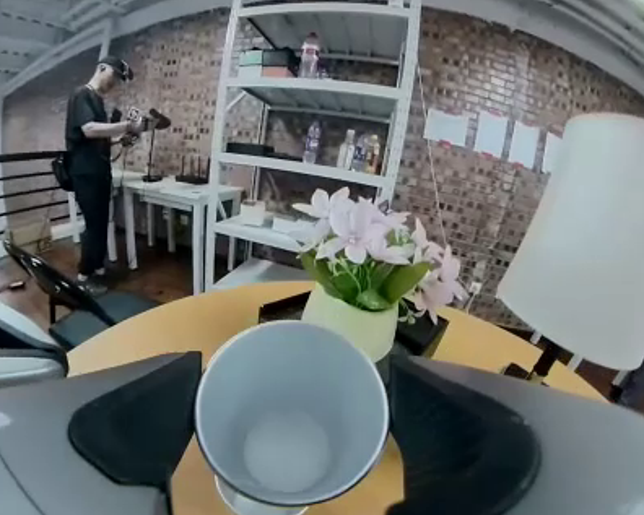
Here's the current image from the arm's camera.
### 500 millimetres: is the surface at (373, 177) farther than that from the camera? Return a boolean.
true

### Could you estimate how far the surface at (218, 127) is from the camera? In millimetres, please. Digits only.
1144

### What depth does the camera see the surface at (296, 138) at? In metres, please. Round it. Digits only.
1.67

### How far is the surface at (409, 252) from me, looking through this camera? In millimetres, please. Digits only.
272

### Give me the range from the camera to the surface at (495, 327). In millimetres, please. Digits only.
565

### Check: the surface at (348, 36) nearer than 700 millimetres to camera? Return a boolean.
false

